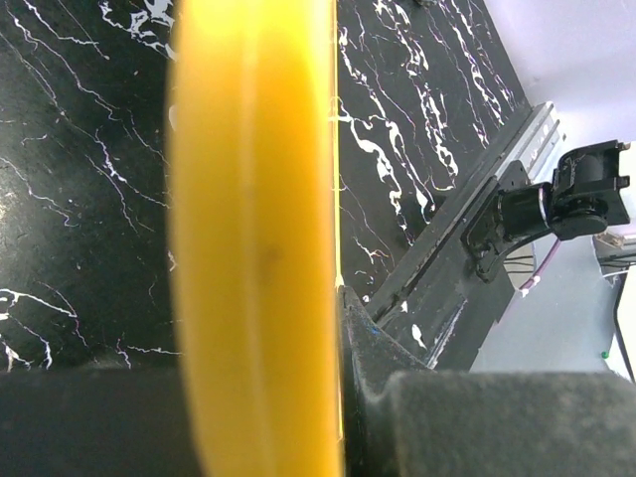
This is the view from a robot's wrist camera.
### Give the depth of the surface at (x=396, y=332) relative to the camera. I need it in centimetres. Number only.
39.8

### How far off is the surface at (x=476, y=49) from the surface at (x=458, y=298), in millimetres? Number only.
353

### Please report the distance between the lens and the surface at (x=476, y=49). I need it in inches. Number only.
22.9

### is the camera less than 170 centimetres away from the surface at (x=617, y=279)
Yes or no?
Yes.

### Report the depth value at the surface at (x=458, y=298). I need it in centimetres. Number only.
46.4

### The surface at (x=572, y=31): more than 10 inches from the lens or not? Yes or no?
Yes.

